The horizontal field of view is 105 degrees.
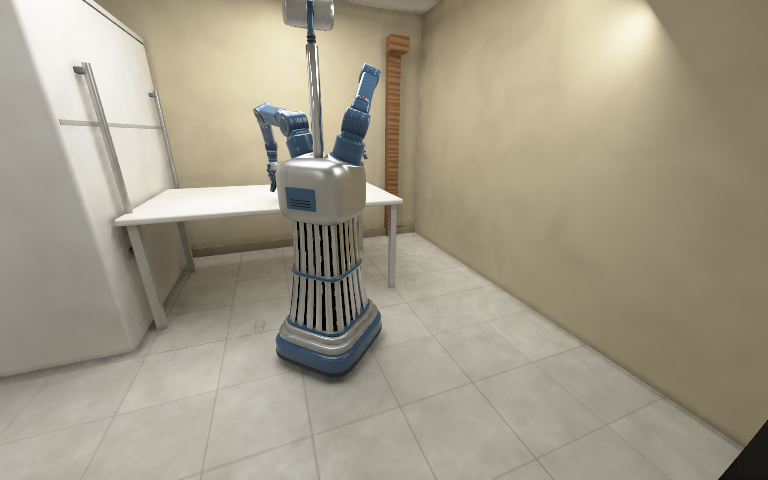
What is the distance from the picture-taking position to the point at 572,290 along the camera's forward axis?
181.2 cm

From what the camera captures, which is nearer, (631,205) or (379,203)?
(631,205)

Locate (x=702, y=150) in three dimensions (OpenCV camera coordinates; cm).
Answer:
(130.0, -36.5, 120.1)

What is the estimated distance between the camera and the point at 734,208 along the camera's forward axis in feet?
3.73

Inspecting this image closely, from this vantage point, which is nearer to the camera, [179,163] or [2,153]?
[2,153]

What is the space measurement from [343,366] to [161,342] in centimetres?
116.5

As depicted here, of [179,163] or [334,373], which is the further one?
[179,163]

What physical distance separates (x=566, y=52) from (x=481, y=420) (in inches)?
78.68

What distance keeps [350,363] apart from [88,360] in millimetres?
1443

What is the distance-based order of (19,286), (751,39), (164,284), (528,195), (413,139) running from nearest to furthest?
(751,39) < (19,286) < (528,195) < (164,284) < (413,139)

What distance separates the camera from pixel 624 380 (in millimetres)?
1511

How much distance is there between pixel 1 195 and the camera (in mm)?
1275

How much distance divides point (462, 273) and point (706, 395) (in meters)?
1.60

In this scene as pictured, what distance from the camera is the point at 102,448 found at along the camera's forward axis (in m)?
1.17

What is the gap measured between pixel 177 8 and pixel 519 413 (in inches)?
143.56

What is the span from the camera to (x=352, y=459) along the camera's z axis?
1.13 meters

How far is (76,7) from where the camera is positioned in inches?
59.48

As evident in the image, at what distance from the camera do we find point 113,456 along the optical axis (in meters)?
1.14

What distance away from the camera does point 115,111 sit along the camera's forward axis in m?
1.78

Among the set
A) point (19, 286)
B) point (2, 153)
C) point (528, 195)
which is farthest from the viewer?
point (528, 195)

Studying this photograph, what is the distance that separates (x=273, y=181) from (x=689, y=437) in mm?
2510

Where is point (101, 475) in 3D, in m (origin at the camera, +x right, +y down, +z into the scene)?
(-1.030, 0.859, 1.074)

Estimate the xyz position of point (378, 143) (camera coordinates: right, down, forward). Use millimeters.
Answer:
(-62, -1084, 3308)
